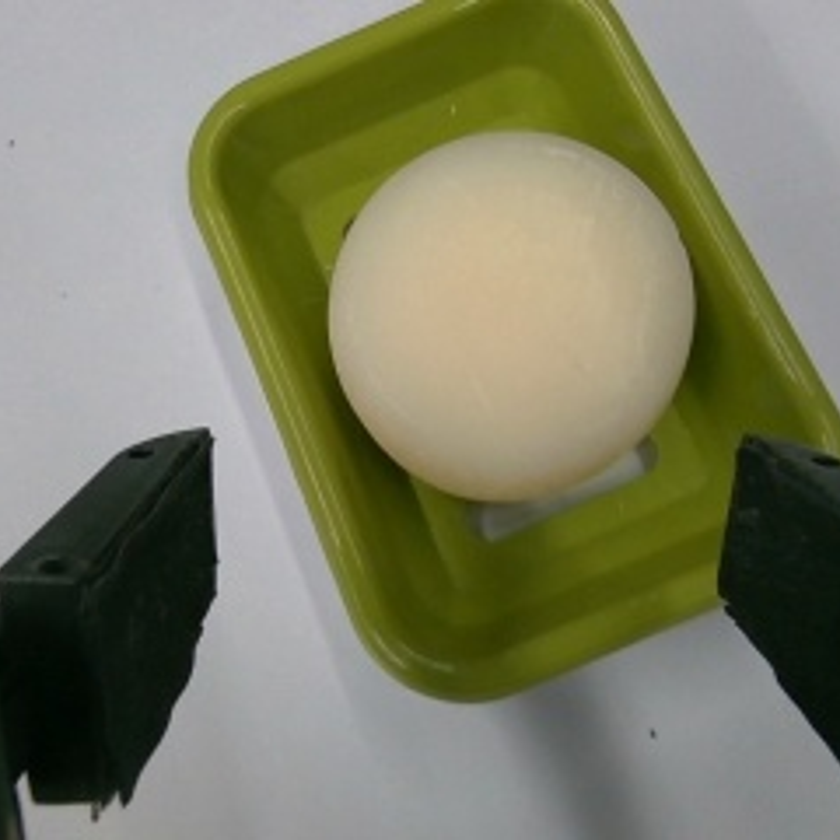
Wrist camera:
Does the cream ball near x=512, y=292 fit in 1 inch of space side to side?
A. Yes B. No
B
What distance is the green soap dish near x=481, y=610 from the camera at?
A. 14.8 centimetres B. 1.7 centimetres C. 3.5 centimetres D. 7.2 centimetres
A
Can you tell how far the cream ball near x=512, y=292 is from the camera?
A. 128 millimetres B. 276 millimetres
A
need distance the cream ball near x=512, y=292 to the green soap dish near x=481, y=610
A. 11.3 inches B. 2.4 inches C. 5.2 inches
B
